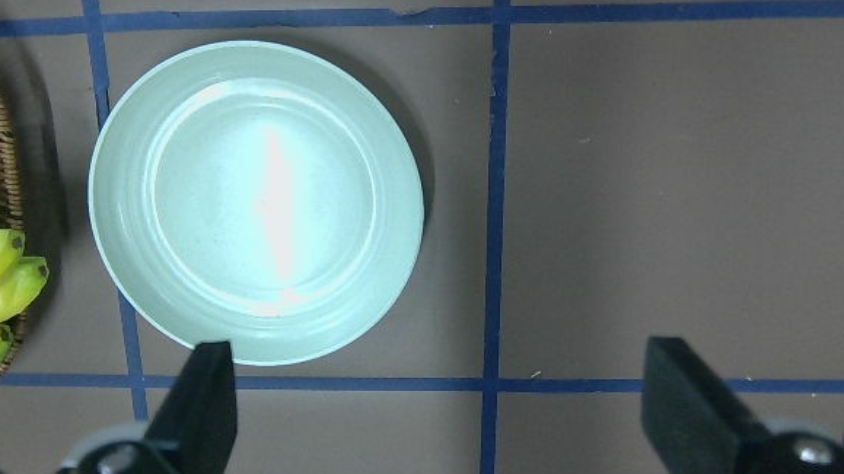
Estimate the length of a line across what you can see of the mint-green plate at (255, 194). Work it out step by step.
Actual size ≈ 19.7 cm
Edges: (95, 151), (415, 252)
Size in pixels = √((415 - 95)² + (252 - 151)²) = 336 px
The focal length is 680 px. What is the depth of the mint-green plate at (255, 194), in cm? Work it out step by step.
Distance = focal length · actual size / size in pixels = 680 · 19.7 / 336 = 39.9 cm
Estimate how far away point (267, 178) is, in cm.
41.7
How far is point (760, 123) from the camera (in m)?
0.399
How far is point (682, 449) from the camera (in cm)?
12.6
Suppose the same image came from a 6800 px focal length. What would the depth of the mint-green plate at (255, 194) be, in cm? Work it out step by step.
Distance = focal length · actual size / size in pixels = 6800 · 19.7 / 336 = 398.7 cm
